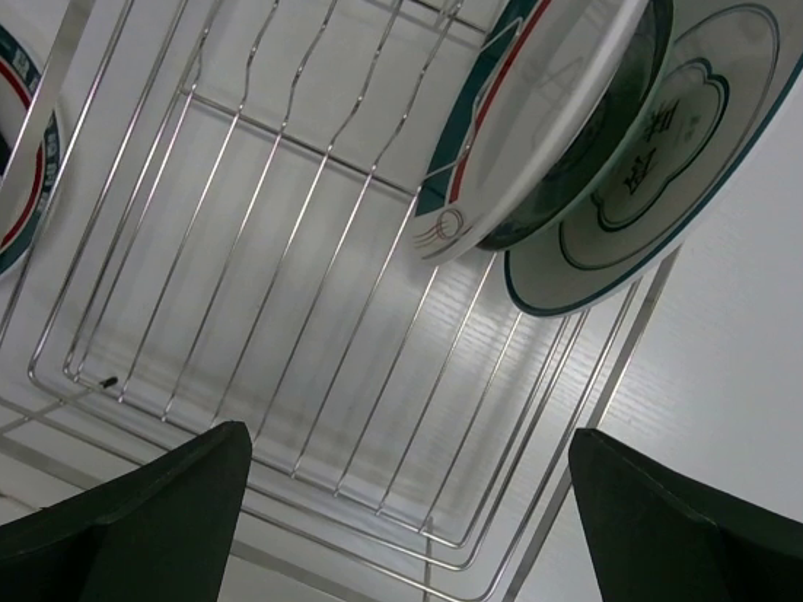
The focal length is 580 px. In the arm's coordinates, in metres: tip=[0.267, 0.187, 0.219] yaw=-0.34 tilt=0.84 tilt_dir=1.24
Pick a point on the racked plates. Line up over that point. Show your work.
Racked plates: pixel (537, 146)
Spot straight below the gripper: (414, 383)
Error right in the image ≈ 0.044 m
Error up in the image ≈ 0.093 m
Image right, in the arm's axes = (cos(yaw), sin(yaw)) = (cos(-0.34), sin(-0.34)) = (0.943, -0.333)
Image up, in the arm's axes = (-sin(yaw), cos(yaw)) = (0.333, 0.943)
Move = error right · image right + error up · image up = 0.044 · (0.943, -0.333) + 0.093 · (0.333, 0.943) = (0.072, 0.073) m
Target = tip + move = (0.267, 0.187) + (0.072, 0.073) = (0.339, 0.260) m
Length of the move = √(0.072² + 0.073²) = 0.103 m
Already lined up (within 0.02 m)? 0.103 ≥ 0.02, so no
